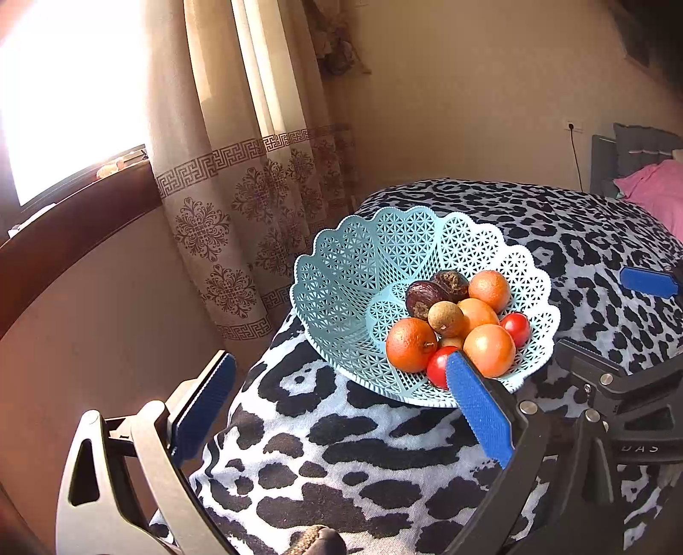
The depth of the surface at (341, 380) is 185 millimeters.
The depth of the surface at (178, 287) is 533 millimeters.
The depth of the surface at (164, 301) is 494 millimeters.
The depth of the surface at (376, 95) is 1344 millimeters.
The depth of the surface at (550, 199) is 389 millimeters.
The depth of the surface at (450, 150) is 1406 millimeters.
